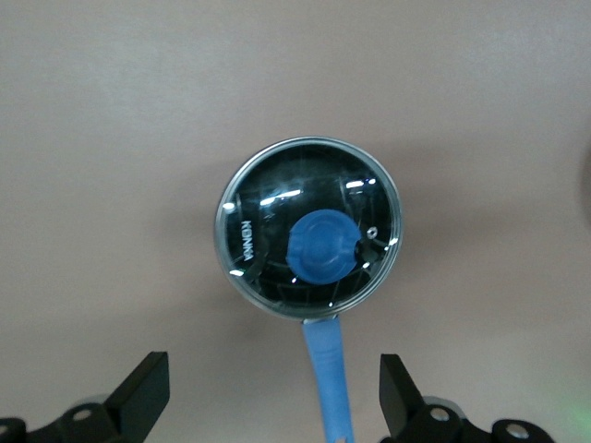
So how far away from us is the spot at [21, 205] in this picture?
That's 35.9 centimetres.
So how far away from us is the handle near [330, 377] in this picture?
That's 36.9 centimetres.
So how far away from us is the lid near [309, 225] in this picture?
That's 28.2 centimetres.
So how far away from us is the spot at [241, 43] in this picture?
That's 35.5 centimetres.
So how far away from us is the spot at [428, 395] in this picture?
That's 49.5 centimetres.
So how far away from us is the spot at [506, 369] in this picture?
That's 51.0 centimetres.
